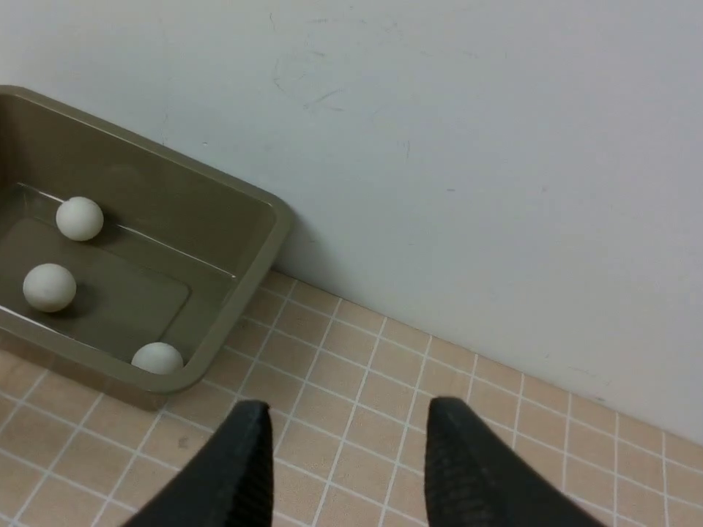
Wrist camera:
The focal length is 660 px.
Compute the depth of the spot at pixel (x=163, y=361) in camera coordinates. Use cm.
approx. 51.2 centimetres

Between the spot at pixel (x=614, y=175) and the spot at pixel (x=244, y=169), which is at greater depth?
the spot at pixel (x=244, y=169)

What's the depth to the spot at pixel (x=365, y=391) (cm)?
approx. 59.7 centimetres

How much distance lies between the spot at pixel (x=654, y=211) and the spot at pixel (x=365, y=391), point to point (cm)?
approx. 27.9 centimetres

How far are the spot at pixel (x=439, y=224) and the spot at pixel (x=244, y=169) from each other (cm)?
approx. 18.1 centimetres

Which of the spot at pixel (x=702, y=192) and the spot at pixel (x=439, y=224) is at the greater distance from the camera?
the spot at pixel (x=439, y=224)

